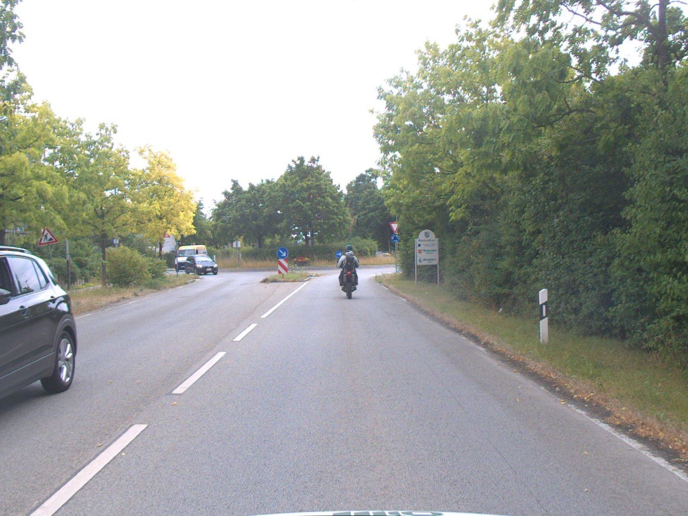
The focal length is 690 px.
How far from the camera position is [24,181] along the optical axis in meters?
20.0

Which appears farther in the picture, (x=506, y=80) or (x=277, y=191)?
(x=277, y=191)

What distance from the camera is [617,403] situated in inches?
273

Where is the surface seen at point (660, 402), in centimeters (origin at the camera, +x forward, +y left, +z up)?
(706, -323, -141)

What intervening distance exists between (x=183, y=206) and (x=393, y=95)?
20.4 m

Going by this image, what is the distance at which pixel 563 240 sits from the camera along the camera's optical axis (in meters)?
13.3

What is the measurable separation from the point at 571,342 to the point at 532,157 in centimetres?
446

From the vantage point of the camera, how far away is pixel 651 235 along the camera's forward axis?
976cm

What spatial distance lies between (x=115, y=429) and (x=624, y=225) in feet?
28.3

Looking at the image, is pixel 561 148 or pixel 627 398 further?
pixel 561 148

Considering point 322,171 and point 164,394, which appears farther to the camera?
point 322,171

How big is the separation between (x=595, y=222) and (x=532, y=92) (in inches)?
94.4

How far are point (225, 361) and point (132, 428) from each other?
12.5 feet

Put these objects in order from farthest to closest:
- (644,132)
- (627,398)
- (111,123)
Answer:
(111,123) > (644,132) > (627,398)

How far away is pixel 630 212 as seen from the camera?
34.2ft

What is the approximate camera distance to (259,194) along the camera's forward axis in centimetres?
6956

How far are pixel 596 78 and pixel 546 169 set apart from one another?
8.24 ft

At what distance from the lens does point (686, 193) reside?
27.7 ft

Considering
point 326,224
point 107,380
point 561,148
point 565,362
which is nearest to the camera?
point 107,380

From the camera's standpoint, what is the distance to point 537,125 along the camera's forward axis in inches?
484

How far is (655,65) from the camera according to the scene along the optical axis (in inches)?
343

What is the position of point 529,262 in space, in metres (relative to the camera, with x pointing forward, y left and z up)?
(16.17, -4.32, -0.10)

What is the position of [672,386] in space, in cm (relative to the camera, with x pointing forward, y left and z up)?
(780, -370, -138)
